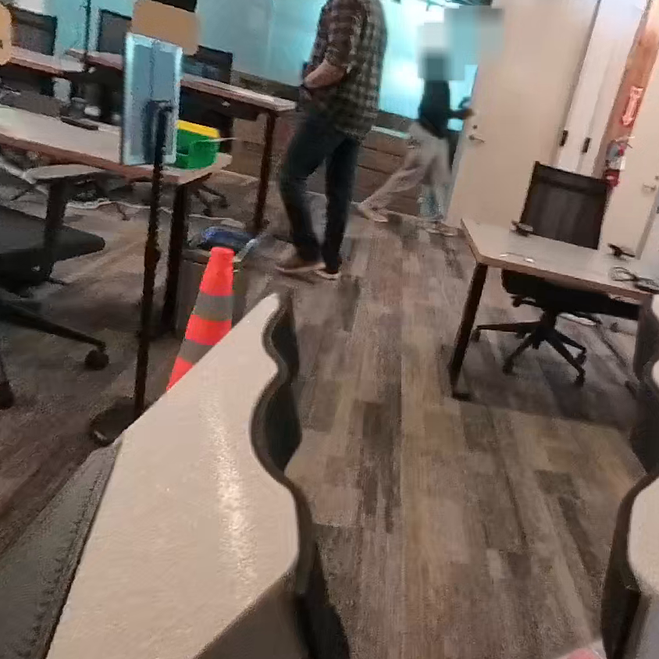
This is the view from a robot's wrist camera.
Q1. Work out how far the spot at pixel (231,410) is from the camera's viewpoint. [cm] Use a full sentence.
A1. The camera sees the spot at pixel (231,410) at a depth of 10 cm.

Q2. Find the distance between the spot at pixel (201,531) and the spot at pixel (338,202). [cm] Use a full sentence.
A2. Measured in 3D, the distance from the spot at pixel (201,531) to the spot at pixel (338,202) is 390 cm.

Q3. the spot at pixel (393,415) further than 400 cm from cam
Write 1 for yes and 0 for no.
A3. 0

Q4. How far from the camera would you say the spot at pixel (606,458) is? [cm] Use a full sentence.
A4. The photo places the spot at pixel (606,458) at a depth of 237 cm.

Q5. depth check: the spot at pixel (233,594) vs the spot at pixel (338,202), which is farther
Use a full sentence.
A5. Looking at the spot at pixel (233,594) and the spot at pixel (338,202), the one further back is the spot at pixel (338,202).

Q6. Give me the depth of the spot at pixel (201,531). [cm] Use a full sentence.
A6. The estimated depth of the spot at pixel (201,531) from the camera is 8 cm.

